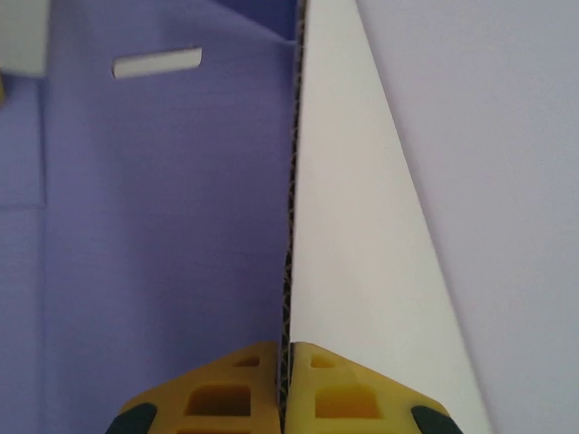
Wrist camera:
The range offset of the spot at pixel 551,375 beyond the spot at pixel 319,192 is 3.1 inches.
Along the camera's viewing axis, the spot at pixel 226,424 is 2.4 inches out.
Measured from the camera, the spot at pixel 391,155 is 20.4 inches away.
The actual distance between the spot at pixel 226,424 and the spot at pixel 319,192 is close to 13.6 inches.
